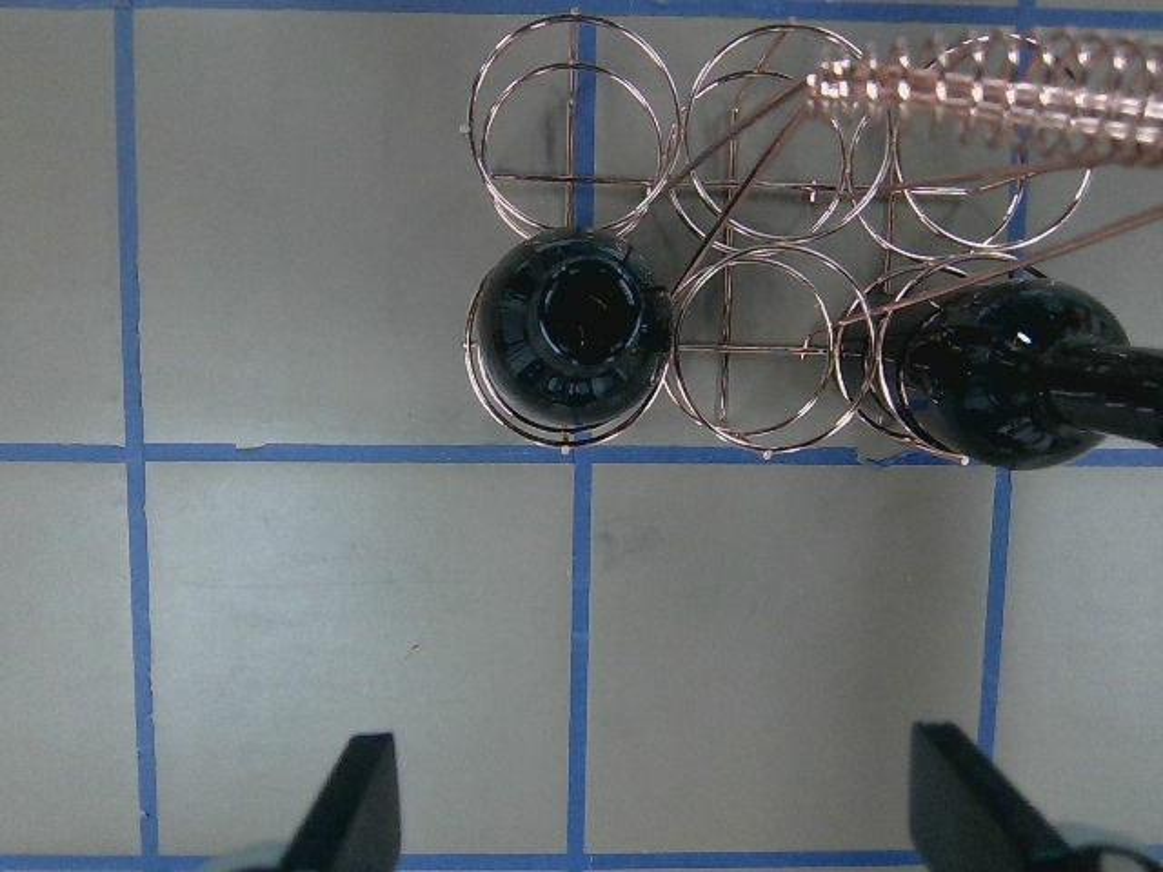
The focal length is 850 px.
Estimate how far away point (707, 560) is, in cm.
47.5
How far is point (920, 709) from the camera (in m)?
0.488
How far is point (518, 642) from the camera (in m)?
0.477
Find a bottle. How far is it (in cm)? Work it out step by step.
Location: (538, 298)
Edge pixels: (574, 231), (574, 429)
Span in pixels = 429 - 231 = 198 px
True span ≈ 7.1 cm
Distance from the camera = focal length * true span / span in pixels = 850 * 7.1 / 198 = 30.5 cm
